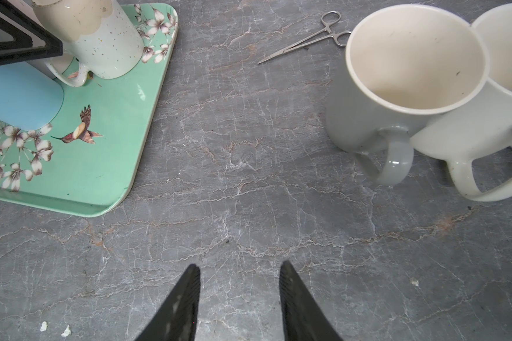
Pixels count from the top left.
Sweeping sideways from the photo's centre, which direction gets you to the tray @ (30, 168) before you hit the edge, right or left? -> left
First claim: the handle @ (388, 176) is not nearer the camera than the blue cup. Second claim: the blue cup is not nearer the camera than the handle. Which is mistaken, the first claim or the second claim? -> the first claim
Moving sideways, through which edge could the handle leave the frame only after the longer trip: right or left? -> left
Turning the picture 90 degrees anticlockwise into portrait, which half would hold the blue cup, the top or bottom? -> bottom
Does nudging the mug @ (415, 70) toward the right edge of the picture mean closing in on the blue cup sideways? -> no
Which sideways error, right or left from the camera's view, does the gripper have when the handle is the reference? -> left
